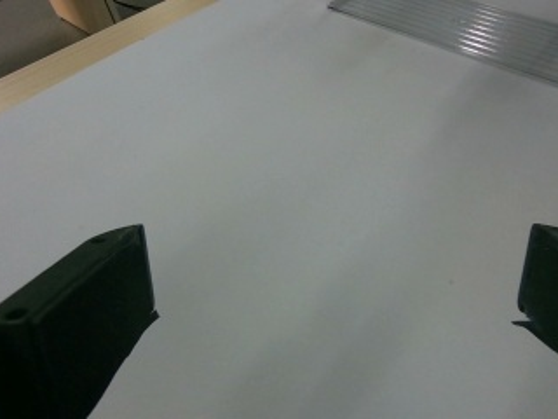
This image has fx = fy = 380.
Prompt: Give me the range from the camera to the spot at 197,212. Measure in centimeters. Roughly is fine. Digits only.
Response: 25

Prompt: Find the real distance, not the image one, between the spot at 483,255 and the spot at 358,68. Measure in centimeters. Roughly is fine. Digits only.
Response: 20

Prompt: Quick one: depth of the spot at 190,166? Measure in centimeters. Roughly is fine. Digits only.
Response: 27

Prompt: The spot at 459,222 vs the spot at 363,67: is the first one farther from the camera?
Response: no

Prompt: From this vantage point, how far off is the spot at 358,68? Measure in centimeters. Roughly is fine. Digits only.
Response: 33

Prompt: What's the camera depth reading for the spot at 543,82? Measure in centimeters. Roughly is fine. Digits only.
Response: 30

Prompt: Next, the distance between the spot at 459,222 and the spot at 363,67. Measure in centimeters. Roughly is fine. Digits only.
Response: 17

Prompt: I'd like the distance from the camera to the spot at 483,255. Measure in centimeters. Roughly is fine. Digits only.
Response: 21

